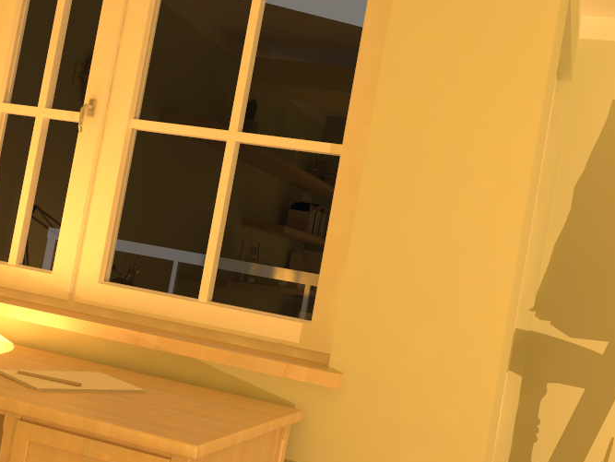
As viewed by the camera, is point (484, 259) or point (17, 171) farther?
point (17, 171)

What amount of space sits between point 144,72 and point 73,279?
0.73 metres

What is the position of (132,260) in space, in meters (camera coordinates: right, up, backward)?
(-0.57, -0.10, -2.68)

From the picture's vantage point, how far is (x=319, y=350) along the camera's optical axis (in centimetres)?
242

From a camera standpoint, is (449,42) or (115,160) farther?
(115,160)

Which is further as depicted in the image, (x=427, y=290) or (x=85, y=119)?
(x=85, y=119)

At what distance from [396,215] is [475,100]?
379mm

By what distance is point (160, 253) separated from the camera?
265 cm

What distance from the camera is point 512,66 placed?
7.25 ft

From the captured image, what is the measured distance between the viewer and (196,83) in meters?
2.68

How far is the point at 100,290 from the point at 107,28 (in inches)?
34.6

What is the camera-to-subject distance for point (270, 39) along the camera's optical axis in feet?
8.57

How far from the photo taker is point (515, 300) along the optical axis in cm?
234

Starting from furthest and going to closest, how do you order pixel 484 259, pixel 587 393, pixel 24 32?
pixel 587 393, pixel 24 32, pixel 484 259

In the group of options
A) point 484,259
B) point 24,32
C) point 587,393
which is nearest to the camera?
point 484,259

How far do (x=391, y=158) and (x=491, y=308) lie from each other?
0.50 meters

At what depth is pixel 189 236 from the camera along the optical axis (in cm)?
263

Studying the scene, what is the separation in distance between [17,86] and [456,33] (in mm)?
1556

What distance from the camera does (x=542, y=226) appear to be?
347 centimetres

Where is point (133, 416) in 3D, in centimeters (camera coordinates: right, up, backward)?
(-38, -41, -180)

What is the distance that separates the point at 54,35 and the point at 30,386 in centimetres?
141

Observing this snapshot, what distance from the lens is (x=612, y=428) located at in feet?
10.9

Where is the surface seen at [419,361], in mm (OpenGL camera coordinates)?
(303, -355, -2205)
